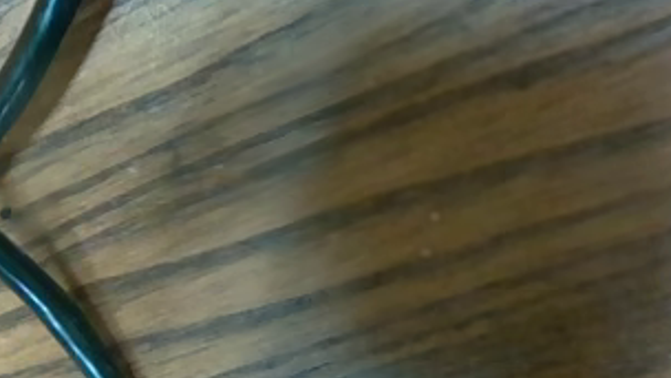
Input: Please report the distance between the lens and pixel (x=272, y=69). No need to be exact.
Output: 9 centimetres, roughly.
Input: Could you estimate how far pixel (x=118, y=275) is from the camera? No need to be exact.
Output: Estimated at 10 centimetres.
Input: Find the distance between pixel (x=665, y=113) and the camera. No need to be exact.
Output: I'd estimate 9 centimetres.
Input: What distance is pixel (x=599, y=301) from the camera at? No need to be exact.
Output: 9 centimetres.
Input: how far away is pixel (x=603, y=3) from the camera in this shot
No need to be exact.
Output: It's about 9 centimetres away.
